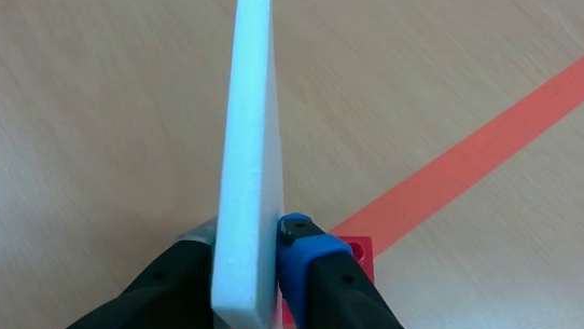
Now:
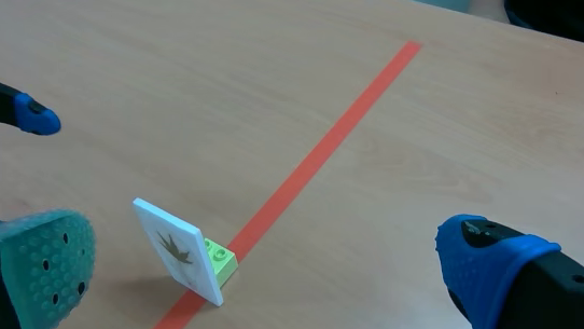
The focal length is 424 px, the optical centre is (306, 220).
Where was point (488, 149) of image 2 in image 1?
out of view
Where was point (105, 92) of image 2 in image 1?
out of view
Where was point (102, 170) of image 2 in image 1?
out of view
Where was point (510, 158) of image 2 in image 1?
out of view
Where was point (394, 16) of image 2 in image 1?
out of view
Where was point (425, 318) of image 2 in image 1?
out of view
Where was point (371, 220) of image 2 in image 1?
out of view
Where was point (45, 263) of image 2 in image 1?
on the gripper
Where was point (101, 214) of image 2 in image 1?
[128, 64]
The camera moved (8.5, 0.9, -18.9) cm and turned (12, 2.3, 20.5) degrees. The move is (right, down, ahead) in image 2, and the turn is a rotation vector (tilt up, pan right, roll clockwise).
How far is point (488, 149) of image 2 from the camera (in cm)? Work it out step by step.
In image 1: out of view, so can't triangulate
Depth ≈ 42.3 cm
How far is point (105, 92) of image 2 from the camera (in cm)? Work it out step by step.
In image 1: out of view, so can't triangulate
Depth ≈ 50.6 cm
